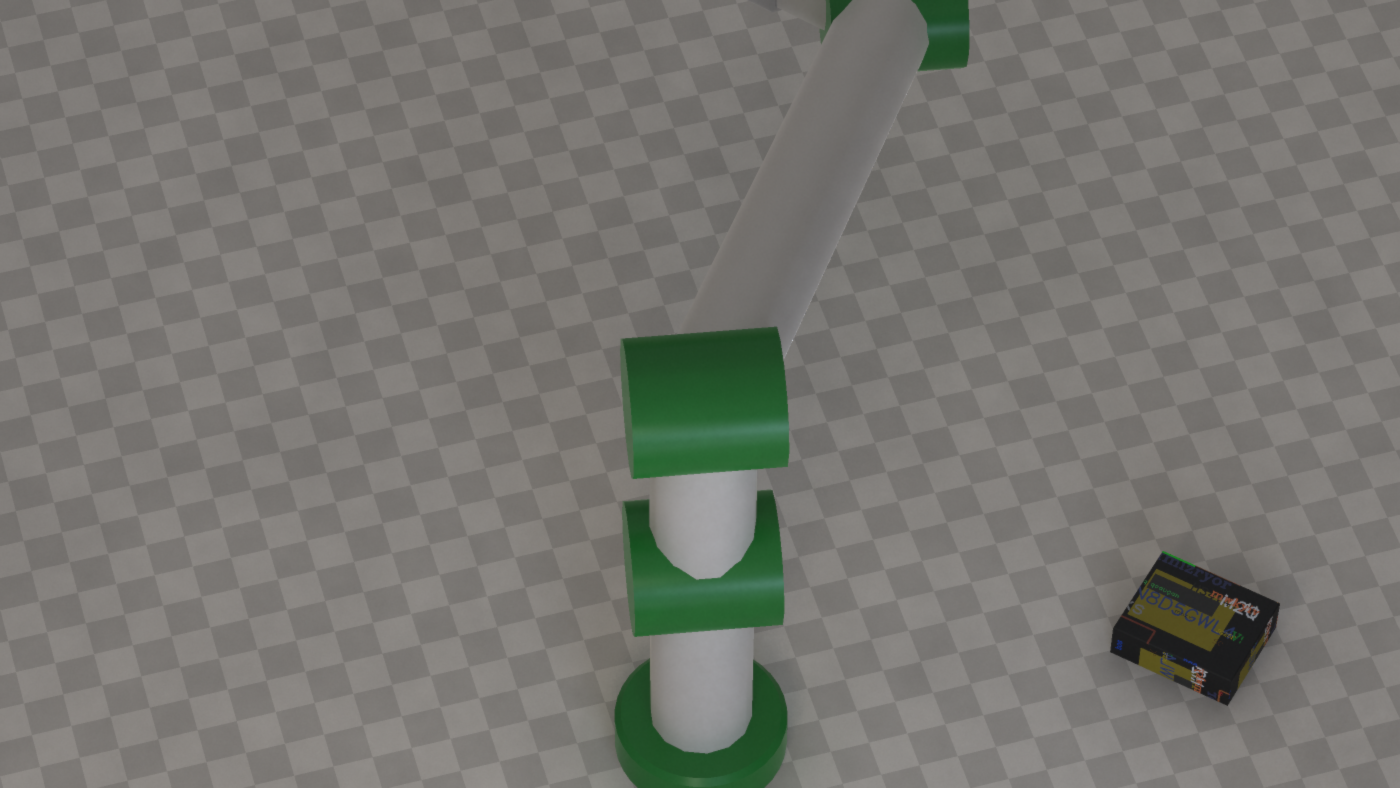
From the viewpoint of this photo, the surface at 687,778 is 310 centimetres away.
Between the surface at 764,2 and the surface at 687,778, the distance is 53 centimetres.
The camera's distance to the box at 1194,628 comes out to 319 centimetres.
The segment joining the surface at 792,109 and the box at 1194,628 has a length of 43 centimetres.
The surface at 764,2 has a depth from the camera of 327 centimetres.
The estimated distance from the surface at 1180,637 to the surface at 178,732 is 65 centimetres.
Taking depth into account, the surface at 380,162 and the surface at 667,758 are 57 centimetres apart.
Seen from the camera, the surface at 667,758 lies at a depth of 311 centimetres.
